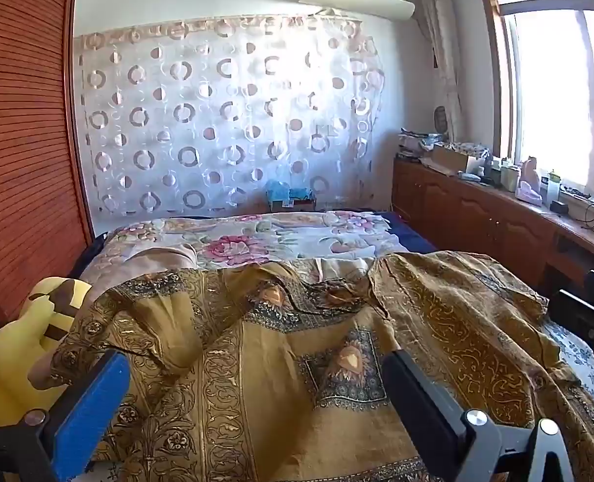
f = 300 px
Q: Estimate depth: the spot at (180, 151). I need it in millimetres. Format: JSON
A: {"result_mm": 1889}
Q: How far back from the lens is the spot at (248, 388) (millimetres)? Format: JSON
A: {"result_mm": 222}
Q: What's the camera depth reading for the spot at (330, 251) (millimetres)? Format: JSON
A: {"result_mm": 1160}
